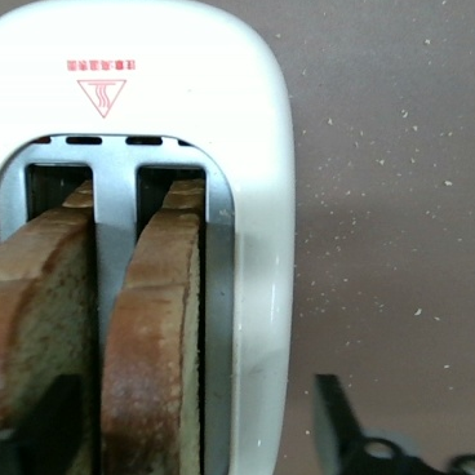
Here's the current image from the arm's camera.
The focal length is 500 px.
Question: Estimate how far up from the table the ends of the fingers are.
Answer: 0.182 metres

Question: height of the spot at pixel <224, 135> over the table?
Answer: 0.161 metres

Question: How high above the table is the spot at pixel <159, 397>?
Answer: 0.229 metres

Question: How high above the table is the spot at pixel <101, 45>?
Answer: 0.162 metres

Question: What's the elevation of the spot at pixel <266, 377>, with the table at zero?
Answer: 0.160 metres

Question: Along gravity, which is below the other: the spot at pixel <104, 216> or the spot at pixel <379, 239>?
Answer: the spot at pixel <379, 239>

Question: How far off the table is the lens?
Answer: 0.335 metres

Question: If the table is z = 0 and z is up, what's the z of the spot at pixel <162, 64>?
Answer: 0.162 metres

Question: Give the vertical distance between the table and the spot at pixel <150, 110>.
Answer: 0.162 metres

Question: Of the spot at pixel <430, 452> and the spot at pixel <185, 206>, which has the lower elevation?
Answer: the spot at pixel <430, 452>

